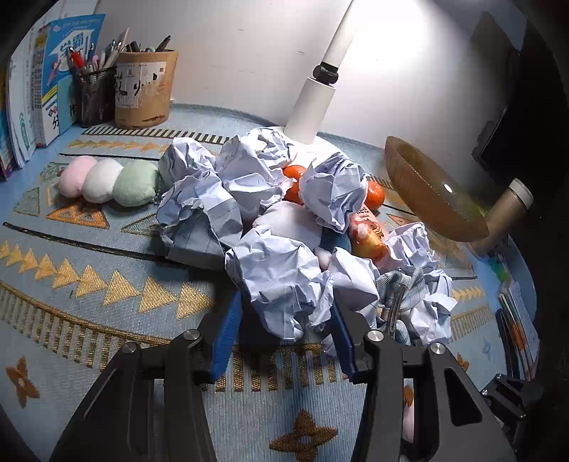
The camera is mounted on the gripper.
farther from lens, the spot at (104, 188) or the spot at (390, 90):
The spot at (390, 90)
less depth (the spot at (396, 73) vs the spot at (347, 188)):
The spot at (347, 188)
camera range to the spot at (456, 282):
25.1 centimetres
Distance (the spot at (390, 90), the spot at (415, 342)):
41.7 centimetres
